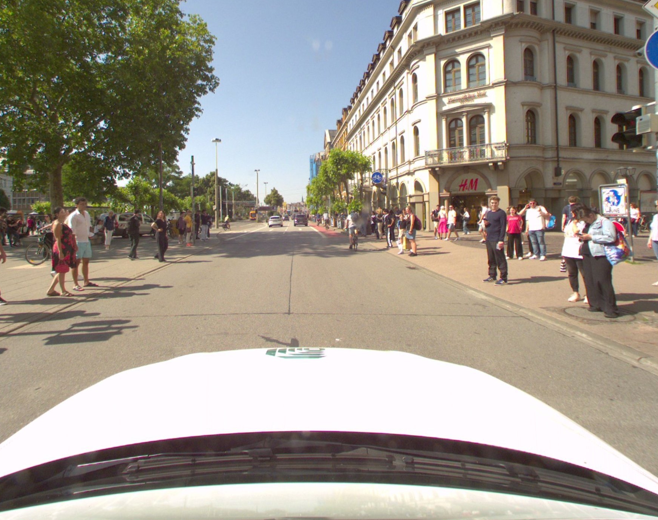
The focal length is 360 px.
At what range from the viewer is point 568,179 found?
2514cm

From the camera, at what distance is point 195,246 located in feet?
56.2

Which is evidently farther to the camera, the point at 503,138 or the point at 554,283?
the point at 503,138

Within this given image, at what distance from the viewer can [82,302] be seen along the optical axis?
648cm

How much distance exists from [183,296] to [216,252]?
8.01 m

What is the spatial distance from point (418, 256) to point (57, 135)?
1810 cm

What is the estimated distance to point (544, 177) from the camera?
949 inches

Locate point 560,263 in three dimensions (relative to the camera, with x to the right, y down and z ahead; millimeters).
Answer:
(3940, 13, 6826)

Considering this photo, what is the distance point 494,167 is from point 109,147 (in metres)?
23.1

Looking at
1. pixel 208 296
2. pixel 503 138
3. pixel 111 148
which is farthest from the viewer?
pixel 503 138

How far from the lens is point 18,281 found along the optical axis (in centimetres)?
825

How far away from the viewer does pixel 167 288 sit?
24.7 feet

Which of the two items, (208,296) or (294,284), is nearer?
(208,296)

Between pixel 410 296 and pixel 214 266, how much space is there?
609 cm

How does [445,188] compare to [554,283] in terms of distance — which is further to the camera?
[445,188]

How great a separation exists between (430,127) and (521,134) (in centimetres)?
534

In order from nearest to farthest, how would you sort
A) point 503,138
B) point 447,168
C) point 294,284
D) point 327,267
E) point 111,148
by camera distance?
point 294,284 → point 327,267 → point 111,148 → point 503,138 → point 447,168

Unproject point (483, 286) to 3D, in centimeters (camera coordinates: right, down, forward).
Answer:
(315, 50, 812)

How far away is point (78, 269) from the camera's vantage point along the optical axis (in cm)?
720

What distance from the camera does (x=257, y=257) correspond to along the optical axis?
41.2ft

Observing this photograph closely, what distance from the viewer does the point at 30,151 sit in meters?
15.8

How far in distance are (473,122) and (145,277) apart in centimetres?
2472

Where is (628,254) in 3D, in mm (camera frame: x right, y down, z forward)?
(4378, -127, 5951)
